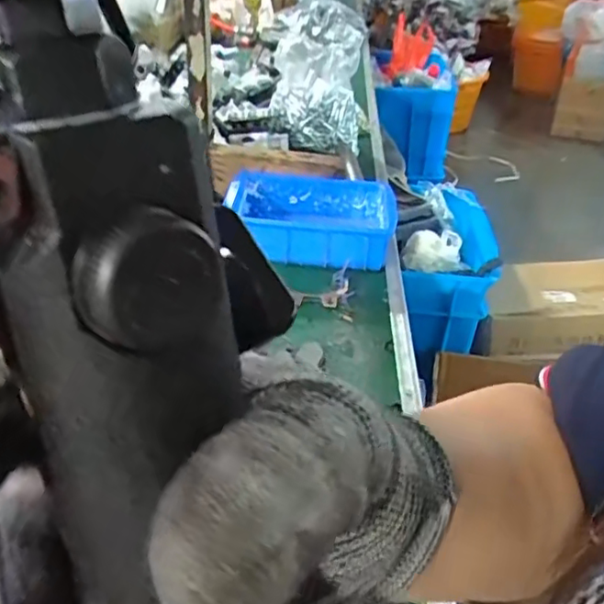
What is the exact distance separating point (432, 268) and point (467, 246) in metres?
0.117

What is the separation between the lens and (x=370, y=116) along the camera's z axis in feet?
4.161

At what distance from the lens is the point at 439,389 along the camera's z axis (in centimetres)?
102.7

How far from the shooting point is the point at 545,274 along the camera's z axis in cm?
126.6

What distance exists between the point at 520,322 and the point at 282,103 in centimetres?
57.2

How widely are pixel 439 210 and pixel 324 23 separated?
71.5 centimetres

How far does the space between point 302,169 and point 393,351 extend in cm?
32.6

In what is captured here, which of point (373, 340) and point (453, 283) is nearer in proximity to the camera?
point (373, 340)

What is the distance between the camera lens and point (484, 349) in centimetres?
113.1

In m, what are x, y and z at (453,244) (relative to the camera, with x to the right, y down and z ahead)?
(0.282, -0.106, 1.142)

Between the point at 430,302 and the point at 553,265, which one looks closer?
the point at 430,302

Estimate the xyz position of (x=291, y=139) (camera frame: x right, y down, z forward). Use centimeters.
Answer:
(-1.8, -28.4, 107.9)

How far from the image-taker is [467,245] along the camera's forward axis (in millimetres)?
1172

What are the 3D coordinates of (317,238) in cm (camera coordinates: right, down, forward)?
(1.8, -7.6, 73.7)

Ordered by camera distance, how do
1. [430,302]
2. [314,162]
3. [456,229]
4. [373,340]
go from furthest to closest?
[456,229] → [430,302] → [314,162] → [373,340]

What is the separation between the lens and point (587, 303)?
116.9 centimetres

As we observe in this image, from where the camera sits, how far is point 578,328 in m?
1.130

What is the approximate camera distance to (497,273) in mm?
1065

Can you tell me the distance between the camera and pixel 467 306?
3.487 feet

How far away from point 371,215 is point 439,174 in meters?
1.717

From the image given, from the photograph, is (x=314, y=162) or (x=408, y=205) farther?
(x=408, y=205)

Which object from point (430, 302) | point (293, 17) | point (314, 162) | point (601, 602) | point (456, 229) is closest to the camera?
point (601, 602)

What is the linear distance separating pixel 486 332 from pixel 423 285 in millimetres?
160
